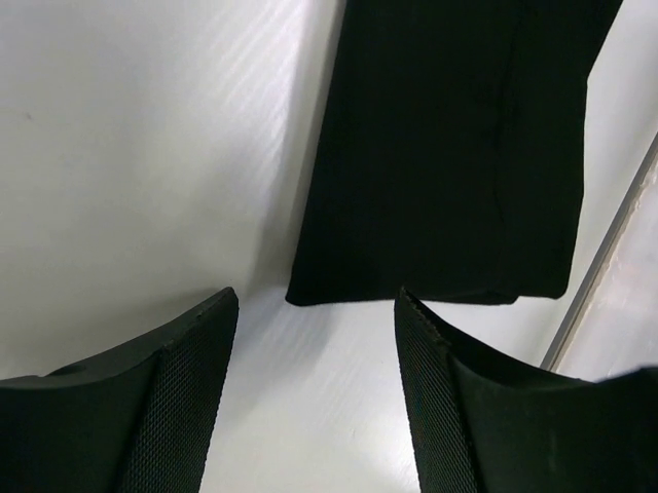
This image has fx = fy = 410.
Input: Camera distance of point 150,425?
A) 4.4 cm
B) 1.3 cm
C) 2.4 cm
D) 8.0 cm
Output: D)
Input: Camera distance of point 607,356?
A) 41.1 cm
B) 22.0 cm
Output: A)
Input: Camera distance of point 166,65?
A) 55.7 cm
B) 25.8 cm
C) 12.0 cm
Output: C)
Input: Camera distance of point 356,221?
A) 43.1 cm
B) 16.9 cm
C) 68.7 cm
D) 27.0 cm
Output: B)
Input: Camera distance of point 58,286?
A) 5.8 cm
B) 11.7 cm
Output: B)
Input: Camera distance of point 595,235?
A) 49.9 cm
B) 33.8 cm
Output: B)
